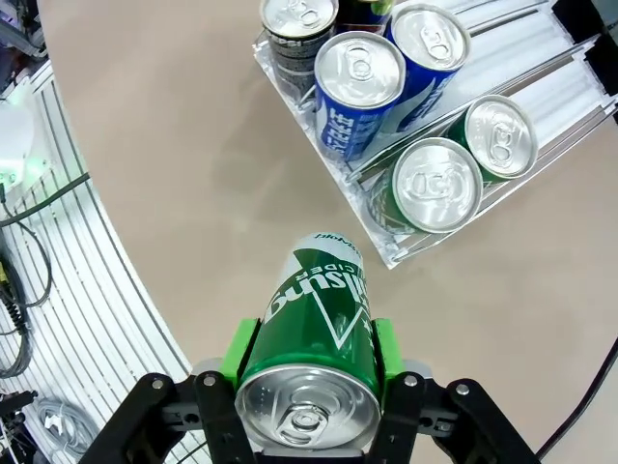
**Question:** Guess how far the green can at x=319, y=291 is from the lens. Use a full sentence.
**Answer:** The distance from the camera to the green can at x=319, y=291 is 132 mm.

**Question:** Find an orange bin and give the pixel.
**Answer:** I can't spot any orange bin.

